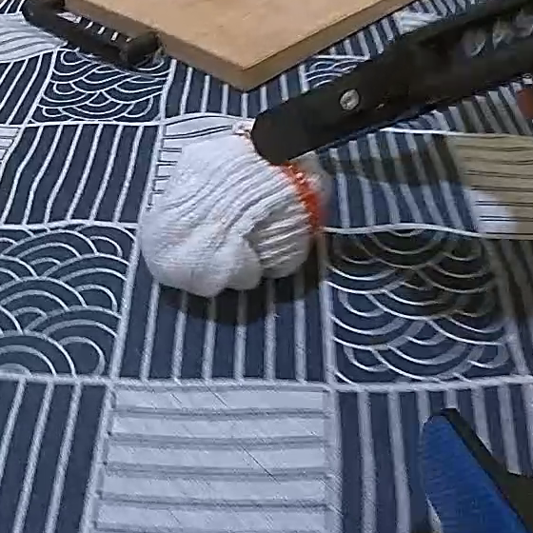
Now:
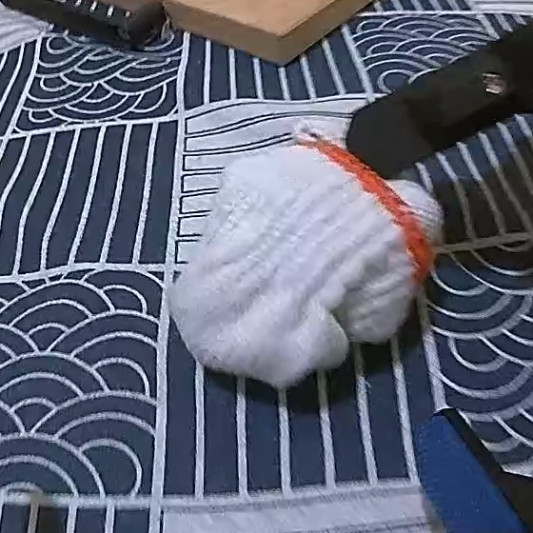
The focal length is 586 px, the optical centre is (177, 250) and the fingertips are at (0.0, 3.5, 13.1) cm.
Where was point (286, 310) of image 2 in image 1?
[214, 236]
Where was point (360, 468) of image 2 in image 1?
[262, 368]
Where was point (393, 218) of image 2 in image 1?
[291, 181]
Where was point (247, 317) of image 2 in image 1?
[188, 241]
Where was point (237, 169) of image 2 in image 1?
[190, 149]
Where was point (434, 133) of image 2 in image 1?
[316, 130]
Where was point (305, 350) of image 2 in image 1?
[226, 268]
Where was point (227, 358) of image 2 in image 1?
[173, 272]
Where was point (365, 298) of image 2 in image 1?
[271, 233]
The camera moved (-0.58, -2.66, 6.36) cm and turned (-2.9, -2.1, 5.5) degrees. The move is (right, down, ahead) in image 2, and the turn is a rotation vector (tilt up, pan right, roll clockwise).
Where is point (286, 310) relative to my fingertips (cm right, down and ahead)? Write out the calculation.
Match in image 1: (214, 236)
Lens distortion: small
Without the rotation = (214, 236) rotated by (2.9, 2.1, -5.5) degrees = (233, 202)
Disparity in y = 202 - 310 = -108 px
Pixels from centre = 202 - 250 = -48 px
Depth = (focal length * move down - pixels from centre * move ahead) / disparity = (586 * (-2.66) - (-48) * 6.36) / (-108) = (-1558.76 - (-305.28)) / (-108) = -1253.48 / (-108) = 11.6 cm
Right of the camera = (x - centre x) * depth / focal length = (286 - 177) * 11.6 / 586 = 2.2 cm
Down from the camera = (y - centre y) * depth / focal length = (310 - 250) * 11.6 / 586 = 1.2 cm
Offset = (right, down, depth) - fingertips = (2.2, 1.2, 11.6) - (0.0, 3.5, 13.1) = (2.2, -2.3, -1.5) cm
Between the fingers? no
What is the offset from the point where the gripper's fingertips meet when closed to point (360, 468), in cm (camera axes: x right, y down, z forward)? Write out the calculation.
Match in image 1: (262, 368)
Lens distortion: too large to triangulate
Depth by eye ~ 13.5 cm
Right of the camera ~ 4.6 cm
Down from the camera ~ 5.5 cm
Offset = (right, down, depth) - fingertips = (4.6, 5.5, 13.5) - (0.0, 3.5, 13.1) = (4.6, 2.0, 0.4) cm
Between the fingers? no
